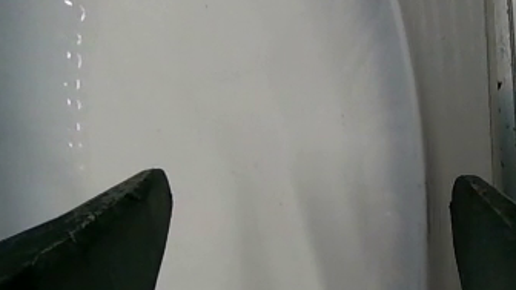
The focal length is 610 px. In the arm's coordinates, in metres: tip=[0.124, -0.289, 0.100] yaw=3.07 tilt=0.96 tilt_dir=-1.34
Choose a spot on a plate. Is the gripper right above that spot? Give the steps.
Plate: at (189, 17)
Spot straight below the gripper: (354, 177)
Offset right in the image ≈ -0.064 m
Offset up in the image ≈ 0.053 m
Image right, in the arm's axes = (cos(yaw), sin(yaw)) = (cos(3.07), sin(3.07)) = (-0.997, 0.072)
Image up, in the arm's axes = (-sin(yaw), cos(yaw)) = (-0.072, -0.997)
Move = offset right × image right + offset up × image up = -0.064 × (-0.997, 0.072) + 0.053 × (-0.072, -0.997) = (0.060, -0.057) m
New position = tip + move = (0.124, -0.289) + (0.060, -0.057) = (0.184, -0.346) m
Length of the move = √(0.060² + (-0.057)²) = 0.083 m
Lined up (within 0.02 m)? 0.083 ≥ 0.02, so no
